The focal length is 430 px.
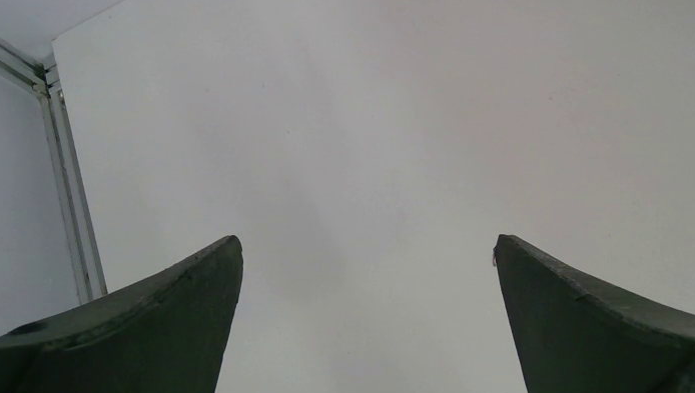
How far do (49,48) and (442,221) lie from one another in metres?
0.604

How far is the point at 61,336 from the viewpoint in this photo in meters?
0.070

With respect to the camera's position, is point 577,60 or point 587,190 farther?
point 577,60

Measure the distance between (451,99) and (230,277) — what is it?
0.350 metres

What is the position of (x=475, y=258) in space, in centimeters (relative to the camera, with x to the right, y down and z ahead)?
(11.4, 5.5, 37.6)

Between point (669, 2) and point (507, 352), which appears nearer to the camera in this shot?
point (507, 352)

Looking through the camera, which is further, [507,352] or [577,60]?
[577,60]

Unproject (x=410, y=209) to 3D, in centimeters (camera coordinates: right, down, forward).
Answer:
(6.0, 1.2, 40.5)

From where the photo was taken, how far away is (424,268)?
384 millimetres

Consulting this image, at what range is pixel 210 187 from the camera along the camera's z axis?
0.465m

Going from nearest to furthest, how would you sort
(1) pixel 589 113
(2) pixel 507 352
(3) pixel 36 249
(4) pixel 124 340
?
(4) pixel 124 340
(2) pixel 507 352
(1) pixel 589 113
(3) pixel 36 249

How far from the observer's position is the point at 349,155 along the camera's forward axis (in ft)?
1.443

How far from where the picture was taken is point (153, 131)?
1.671 ft

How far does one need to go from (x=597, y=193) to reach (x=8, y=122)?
0.670m

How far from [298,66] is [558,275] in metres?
0.439

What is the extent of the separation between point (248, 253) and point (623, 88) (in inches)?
15.62

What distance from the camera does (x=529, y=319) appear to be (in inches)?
4.55

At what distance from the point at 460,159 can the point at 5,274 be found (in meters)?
0.456

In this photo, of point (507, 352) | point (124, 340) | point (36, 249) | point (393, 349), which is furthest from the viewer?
point (36, 249)

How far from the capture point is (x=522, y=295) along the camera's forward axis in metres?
0.121

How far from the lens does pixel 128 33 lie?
575 millimetres

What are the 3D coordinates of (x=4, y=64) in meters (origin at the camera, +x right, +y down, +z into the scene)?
(-0.455, -0.176, 0.595)

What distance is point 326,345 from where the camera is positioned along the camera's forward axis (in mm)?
383
